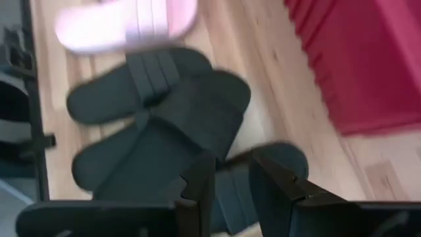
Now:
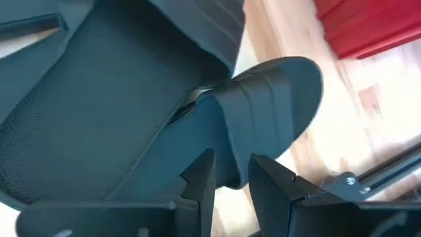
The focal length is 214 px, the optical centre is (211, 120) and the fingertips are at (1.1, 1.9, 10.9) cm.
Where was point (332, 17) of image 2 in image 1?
[332, 103]
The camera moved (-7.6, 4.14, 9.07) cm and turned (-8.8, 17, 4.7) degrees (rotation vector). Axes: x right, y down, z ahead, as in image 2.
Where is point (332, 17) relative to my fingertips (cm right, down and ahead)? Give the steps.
Match in image 1: (332, 103)
Lens distortion: small
Corrected for the turn = (332, 103) rotated by (8.8, -17, -4.7) degrees = (257, 66)
Parallax in x = 257 - 332 = -75 px
Pixels from centre = 257 - 211 = 46 px
Depth = (focal length × move right - pixels from centre × move ahead) / parallax = (214 × (-7.6) - 46 × 9.07) / (-75) = (-1626.4 - 417.22) / (-75) = -2043.62 / (-75) = 27.2 cm
Right of the camera ≈ 15.6 cm
Down from the camera ≈ -13.3 cm
From the fingertips = (right, down, depth) - fingertips = (15.6, -13.3, 27.2) - (1.1, 1.9, 10.9) = (14.5, -15.2, 16.3) cm
Between the fingers? no
